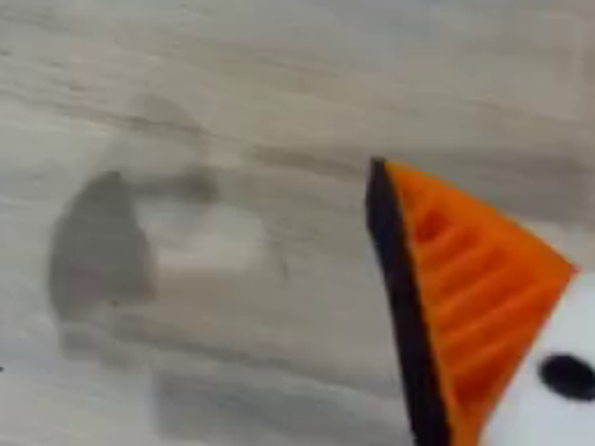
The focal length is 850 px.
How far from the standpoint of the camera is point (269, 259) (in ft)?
1.24

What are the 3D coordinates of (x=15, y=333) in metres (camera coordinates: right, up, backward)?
(-0.124, -0.050, -0.364)

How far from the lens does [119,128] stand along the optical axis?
1.203ft

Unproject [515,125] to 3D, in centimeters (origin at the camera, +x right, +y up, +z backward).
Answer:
(9.3, 4.4, -39.0)

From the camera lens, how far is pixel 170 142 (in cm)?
37.0

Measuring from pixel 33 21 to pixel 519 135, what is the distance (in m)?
0.22

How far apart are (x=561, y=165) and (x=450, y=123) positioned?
5.1cm

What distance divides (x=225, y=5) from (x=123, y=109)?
65 mm

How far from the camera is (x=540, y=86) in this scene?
0.39m

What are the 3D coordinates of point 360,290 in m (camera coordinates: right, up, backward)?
(0.026, -0.029, -0.384)

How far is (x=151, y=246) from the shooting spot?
1.216 ft

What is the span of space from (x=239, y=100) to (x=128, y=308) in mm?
104

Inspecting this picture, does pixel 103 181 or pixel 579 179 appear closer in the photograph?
pixel 103 181

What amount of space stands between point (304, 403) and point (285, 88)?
0.14m

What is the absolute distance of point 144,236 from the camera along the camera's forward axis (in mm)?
370

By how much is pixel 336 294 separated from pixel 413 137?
0.08m

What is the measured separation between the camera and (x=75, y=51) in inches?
14.27

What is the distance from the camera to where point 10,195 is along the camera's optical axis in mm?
361

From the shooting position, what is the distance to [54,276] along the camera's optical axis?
14.39 inches
